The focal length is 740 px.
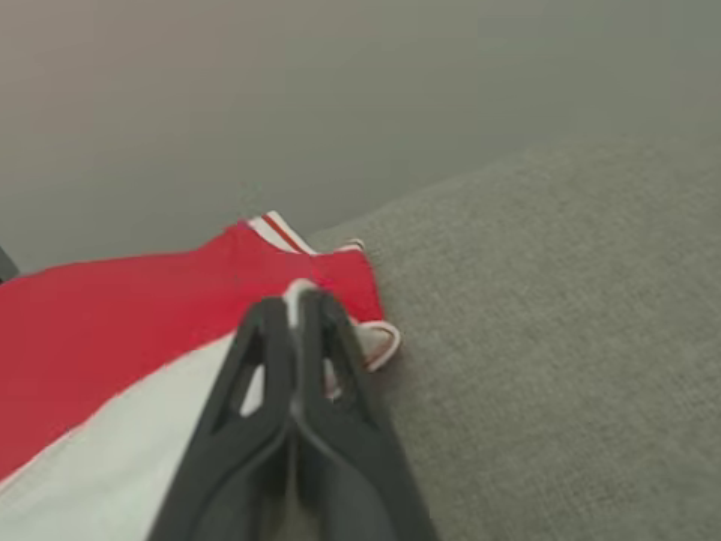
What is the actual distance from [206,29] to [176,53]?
27 millimetres

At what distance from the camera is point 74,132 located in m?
0.52

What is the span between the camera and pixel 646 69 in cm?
57.2

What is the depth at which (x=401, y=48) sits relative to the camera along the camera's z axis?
52.5 cm

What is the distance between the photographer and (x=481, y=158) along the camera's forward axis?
1.946 ft

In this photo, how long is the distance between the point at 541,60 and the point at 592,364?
1.261ft

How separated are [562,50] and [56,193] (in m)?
0.39

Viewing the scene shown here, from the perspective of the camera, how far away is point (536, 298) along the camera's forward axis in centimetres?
24.4

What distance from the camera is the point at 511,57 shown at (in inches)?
21.46

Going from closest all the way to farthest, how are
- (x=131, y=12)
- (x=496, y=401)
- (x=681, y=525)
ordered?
(x=681, y=525) → (x=496, y=401) → (x=131, y=12)

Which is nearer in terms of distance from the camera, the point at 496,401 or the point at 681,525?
the point at 681,525

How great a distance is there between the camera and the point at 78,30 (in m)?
0.48

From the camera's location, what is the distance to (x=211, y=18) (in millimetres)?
487

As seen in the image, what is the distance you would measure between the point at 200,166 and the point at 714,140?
0.37 meters

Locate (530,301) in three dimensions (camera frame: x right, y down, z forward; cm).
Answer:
(5.4, 1.0, 24.5)

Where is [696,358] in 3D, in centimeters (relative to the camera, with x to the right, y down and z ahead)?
(9.0, 2.4, 21.1)

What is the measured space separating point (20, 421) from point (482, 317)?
14.9cm

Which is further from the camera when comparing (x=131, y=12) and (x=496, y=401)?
(x=131, y=12)

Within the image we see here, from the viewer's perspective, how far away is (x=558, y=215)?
277 mm

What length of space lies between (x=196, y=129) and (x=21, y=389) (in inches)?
13.37

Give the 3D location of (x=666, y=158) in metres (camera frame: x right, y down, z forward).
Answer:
(0.113, -0.042, 0.286)

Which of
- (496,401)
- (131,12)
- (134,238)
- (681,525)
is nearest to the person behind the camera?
(681,525)
